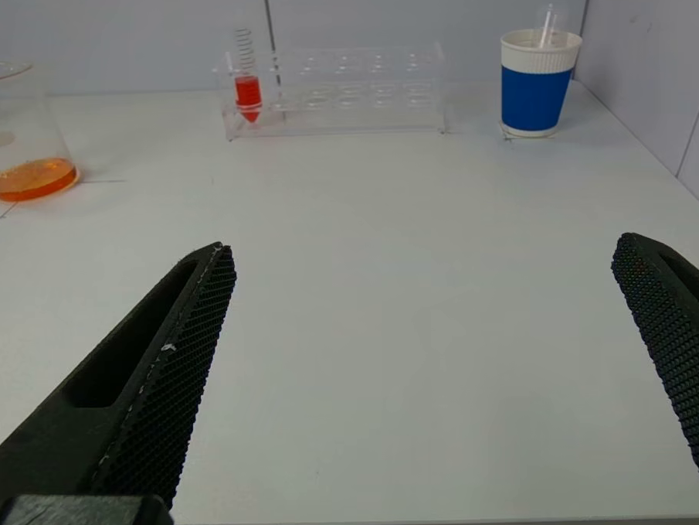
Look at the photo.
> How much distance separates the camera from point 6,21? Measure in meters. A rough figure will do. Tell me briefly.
From the viewpoint of this photo, point 6,21 is 0.67m away.
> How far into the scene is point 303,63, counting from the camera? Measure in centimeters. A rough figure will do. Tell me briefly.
Along the camera's viewing axis, point 303,63 is 68cm out.
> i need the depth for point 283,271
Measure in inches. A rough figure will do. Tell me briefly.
The estimated depth of point 283,271 from the camera is 14in.
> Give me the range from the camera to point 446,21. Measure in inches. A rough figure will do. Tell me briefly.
Point 446,21 has a depth from the camera of 25in.
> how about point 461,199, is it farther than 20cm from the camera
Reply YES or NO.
YES
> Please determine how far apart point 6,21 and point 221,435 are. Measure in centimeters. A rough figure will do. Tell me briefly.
The segment joining point 6,21 and point 221,435 has a length of 68cm.
